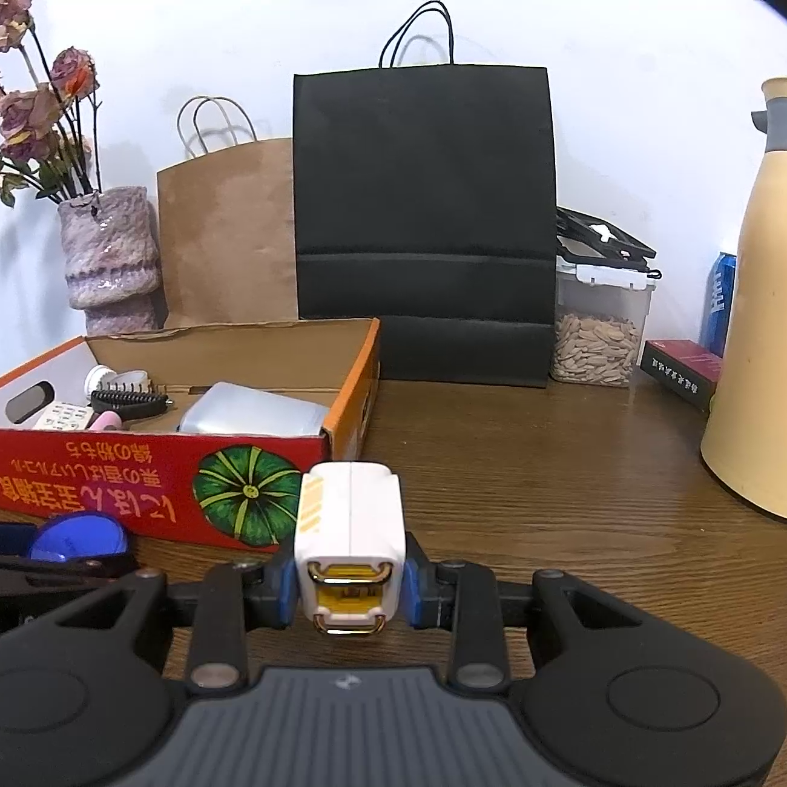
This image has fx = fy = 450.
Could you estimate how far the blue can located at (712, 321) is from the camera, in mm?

413 mm.

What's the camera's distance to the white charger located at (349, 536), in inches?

4.7 in.

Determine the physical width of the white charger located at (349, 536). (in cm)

2.9 cm.

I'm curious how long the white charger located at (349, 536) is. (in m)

0.053 m.

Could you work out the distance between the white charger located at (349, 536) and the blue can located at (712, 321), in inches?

22.4 in.

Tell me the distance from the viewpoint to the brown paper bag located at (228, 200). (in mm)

452 mm.

